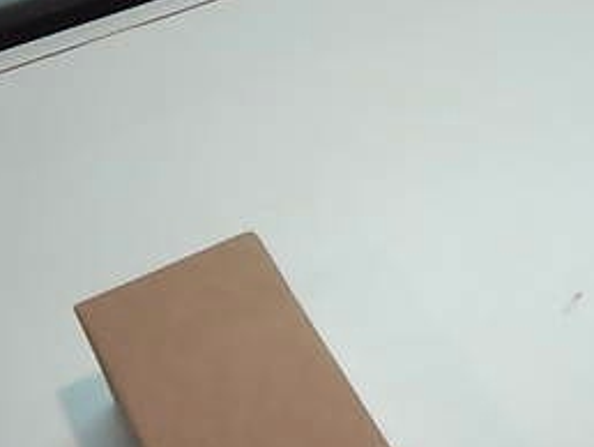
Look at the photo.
Q1. The spot at (261,49): less than 100 cm from camera? (yes/no)
A1. yes

Q2. i need the depth for the spot at (477,422)
A2. 39.2 cm

Q3. what is distance between the spot at (67,190) and the spot at (477,422)
A3. 21.2 cm

